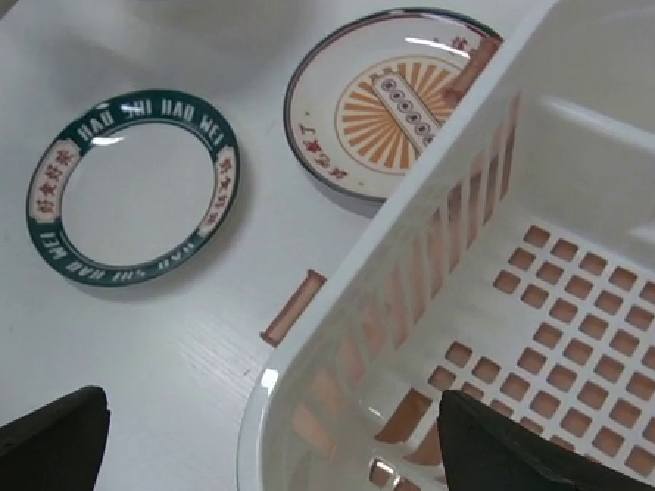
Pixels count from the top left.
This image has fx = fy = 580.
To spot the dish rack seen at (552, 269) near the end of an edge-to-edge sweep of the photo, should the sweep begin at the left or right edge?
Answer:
Left.
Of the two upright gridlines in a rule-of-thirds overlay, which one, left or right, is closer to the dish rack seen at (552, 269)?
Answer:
Right.
